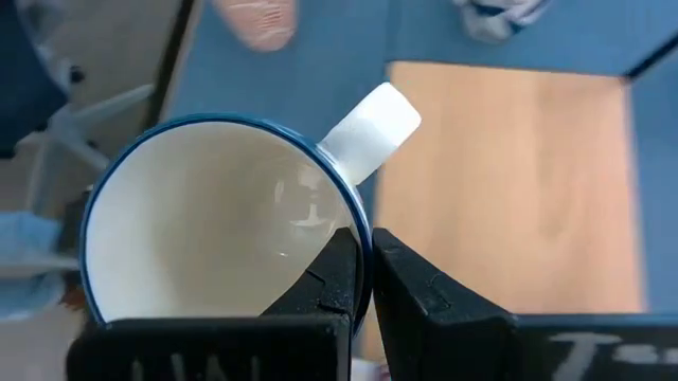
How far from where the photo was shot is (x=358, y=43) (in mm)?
355

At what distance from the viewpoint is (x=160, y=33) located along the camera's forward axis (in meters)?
0.45

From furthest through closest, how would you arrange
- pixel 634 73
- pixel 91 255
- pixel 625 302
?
pixel 634 73, pixel 625 302, pixel 91 255

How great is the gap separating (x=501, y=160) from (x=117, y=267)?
26.5 cm

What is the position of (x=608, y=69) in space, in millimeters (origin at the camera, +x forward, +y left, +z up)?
(331, -262, 117)

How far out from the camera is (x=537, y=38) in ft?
1.13

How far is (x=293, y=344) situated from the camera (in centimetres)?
3.4

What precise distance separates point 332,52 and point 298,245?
274mm

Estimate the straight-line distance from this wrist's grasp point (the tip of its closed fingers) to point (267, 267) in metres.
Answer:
0.05

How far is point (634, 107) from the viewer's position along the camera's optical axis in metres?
0.32

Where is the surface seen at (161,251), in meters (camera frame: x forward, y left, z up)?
(0.116, 0.060, -0.021)

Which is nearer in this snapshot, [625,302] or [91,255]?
[91,255]

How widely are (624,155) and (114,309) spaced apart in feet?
1.12

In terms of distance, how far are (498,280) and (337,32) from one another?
28.3 centimetres

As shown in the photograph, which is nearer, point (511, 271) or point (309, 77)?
point (511, 271)

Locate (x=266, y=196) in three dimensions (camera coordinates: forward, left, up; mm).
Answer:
(131, 28, -3)

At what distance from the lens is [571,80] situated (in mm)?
286

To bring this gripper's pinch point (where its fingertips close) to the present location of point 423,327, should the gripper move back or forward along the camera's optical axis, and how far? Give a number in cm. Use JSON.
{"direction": "back", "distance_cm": 4.9}

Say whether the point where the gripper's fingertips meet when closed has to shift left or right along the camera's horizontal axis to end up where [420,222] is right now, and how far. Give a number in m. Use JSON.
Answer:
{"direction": "right", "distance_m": 0.052}

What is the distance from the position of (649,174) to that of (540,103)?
0.419 ft

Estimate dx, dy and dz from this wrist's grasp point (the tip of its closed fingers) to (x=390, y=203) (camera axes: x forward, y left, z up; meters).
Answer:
(0.163, -0.030, 0.007)

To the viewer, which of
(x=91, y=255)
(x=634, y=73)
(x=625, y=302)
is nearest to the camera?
(x=91, y=255)

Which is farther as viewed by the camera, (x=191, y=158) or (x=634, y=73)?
(x=634, y=73)

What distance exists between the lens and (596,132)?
275 mm

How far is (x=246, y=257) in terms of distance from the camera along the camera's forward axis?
0.13 meters

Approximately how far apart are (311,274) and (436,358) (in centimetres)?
3.0

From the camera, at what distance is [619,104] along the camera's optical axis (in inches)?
10.99
